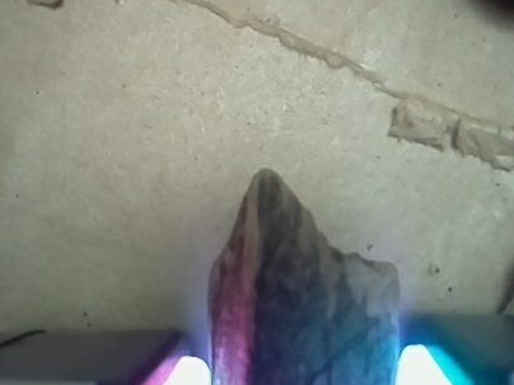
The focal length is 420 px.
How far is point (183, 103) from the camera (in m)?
0.062
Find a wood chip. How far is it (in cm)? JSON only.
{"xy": [302, 325], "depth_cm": 5.9}
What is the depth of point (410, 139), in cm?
6.2
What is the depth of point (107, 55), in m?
0.061
